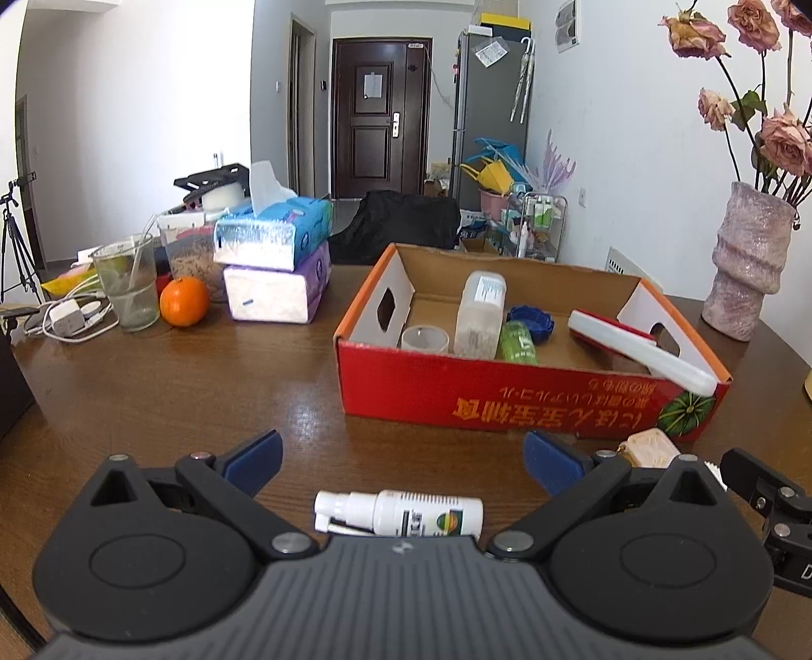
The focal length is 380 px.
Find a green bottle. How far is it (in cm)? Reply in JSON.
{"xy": [517, 341], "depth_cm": 34.0}
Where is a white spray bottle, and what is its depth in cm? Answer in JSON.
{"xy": [401, 514], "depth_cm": 19.1}
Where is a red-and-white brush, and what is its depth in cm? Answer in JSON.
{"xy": [634, 345], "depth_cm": 27.6}
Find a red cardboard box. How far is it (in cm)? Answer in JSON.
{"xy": [507, 401], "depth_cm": 26.3}
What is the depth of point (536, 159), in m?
2.306
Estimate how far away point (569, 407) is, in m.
0.257
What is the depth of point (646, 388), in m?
0.237
